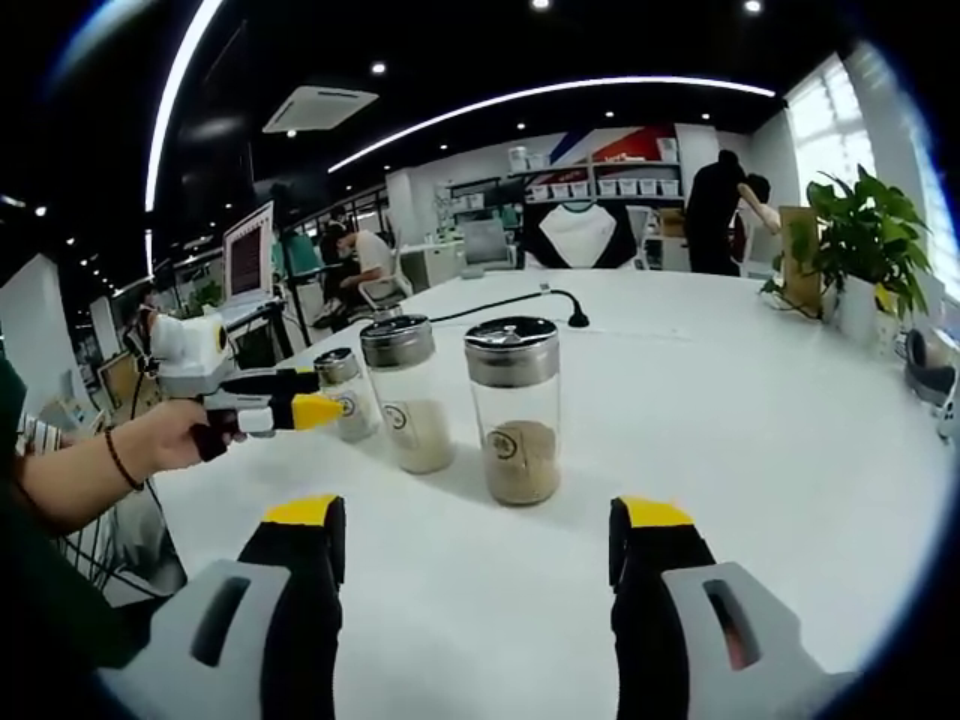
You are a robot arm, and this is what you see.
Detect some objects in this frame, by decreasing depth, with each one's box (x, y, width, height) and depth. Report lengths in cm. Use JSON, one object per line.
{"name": "white storage bin", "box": [508, 146, 20, 26], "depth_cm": 443.9}
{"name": "white storage bin", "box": [598, 180, 20, 16], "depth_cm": 394.4}
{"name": "white storage bin", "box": [618, 178, 20, 18], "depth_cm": 377.2}
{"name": "office chair", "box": [458, 219, 58, 51], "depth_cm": 332.3}
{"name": "white storage bin", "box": [657, 138, 21, 24], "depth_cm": 320.2}
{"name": "office chair", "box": [357, 243, 55, 66], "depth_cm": 230.0}
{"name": "office chair", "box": [627, 206, 25, 64], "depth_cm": 172.6}
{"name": "computer monitor", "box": [224, 201, 50, 101], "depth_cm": 63.4}

